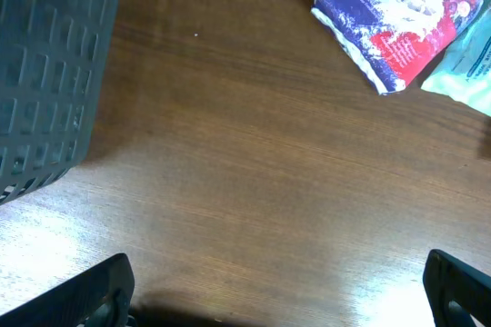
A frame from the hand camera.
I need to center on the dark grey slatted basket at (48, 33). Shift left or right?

left

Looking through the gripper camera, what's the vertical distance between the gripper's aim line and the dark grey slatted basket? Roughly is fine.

0.06 metres up

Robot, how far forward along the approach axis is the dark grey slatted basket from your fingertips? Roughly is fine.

around 0.18 metres

